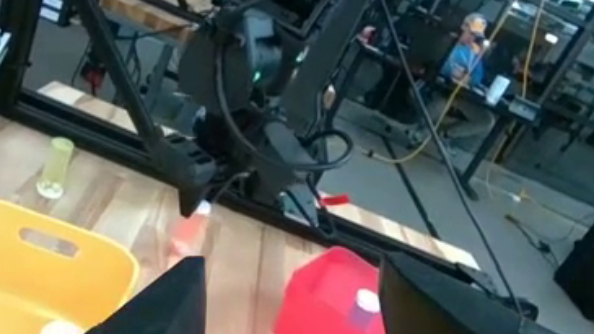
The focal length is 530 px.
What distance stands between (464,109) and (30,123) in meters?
4.316

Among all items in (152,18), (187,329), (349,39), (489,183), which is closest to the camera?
(187,329)

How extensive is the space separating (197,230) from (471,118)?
434.6 cm

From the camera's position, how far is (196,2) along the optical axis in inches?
72.22

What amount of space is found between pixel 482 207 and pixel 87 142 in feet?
13.338

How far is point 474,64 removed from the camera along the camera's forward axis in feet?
13.516

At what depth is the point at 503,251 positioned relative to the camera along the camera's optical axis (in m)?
3.595

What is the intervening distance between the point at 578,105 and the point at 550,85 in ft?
1.328

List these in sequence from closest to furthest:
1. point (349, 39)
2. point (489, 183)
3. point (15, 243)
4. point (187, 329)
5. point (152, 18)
1. point (187, 329)
2. point (15, 243)
3. point (349, 39)
4. point (152, 18)
5. point (489, 183)

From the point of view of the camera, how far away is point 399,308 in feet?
0.339

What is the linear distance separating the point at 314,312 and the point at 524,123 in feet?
14.100

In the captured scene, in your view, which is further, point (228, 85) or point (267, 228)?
point (267, 228)

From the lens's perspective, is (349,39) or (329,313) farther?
(349,39)

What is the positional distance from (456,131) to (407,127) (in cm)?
41.0

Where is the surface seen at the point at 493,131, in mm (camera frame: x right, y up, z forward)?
(1607, 290, 4520)

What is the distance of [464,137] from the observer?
4.674 metres

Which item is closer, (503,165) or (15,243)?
(15,243)

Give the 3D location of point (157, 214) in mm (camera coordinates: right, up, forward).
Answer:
(-164, -55, 610)

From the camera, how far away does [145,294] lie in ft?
0.280

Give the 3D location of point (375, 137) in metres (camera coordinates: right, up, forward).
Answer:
(0.647, 0.243, 4.566)

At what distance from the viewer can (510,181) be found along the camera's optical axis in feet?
16.562

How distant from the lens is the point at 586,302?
3.261 m

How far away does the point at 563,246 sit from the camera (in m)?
4.222
